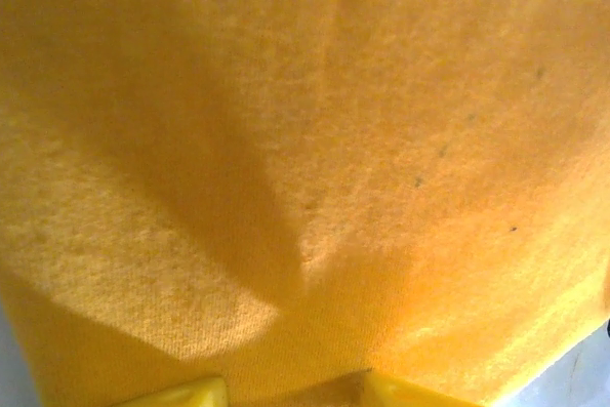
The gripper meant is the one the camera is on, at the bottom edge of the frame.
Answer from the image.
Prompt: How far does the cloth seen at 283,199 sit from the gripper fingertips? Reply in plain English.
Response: My estimate: 48 mm.

